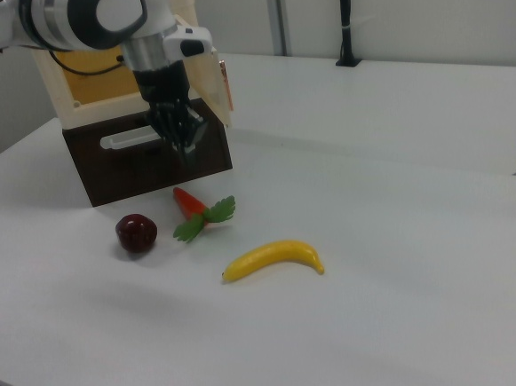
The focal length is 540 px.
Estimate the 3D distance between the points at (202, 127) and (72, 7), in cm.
26.1
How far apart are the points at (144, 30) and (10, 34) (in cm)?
16.7
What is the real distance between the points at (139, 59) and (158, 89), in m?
0.052
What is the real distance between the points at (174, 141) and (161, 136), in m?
0.029
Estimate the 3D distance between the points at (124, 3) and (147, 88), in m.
0.147
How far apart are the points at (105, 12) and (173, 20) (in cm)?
13.2
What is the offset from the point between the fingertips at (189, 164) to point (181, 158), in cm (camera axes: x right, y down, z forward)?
-1.1, -1.0, -1.4
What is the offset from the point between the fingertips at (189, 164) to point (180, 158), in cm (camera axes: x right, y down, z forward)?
-1.2, -1.0, -1.4
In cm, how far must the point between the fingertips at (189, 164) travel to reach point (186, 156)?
2.3
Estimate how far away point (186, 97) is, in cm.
81.6
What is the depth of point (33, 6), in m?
0.674
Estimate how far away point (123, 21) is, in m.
0.678
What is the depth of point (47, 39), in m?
0.693
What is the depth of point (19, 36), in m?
0.701
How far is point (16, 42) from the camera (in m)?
0.703
